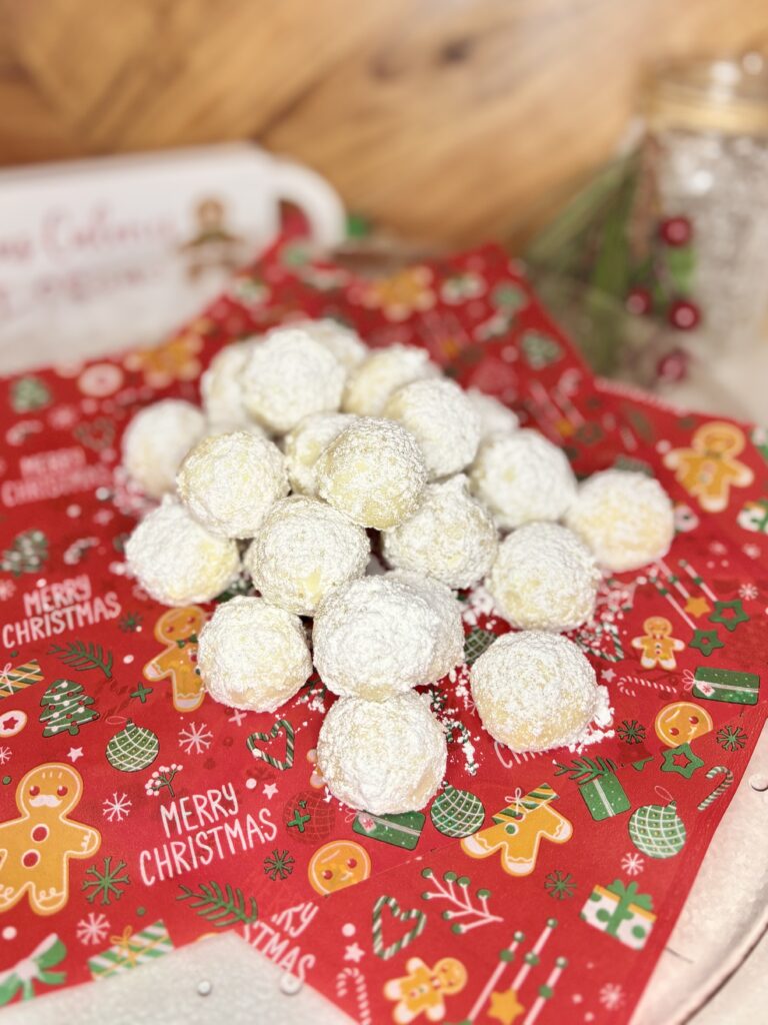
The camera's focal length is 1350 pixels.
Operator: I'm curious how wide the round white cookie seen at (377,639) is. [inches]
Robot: 1.2 inches.
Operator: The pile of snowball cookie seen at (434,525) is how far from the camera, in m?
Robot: 0.332 meters.
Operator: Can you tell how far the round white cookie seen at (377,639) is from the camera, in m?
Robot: 0.306 meters.
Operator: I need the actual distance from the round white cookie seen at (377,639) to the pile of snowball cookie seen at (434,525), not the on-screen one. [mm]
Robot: 39 millimeters.
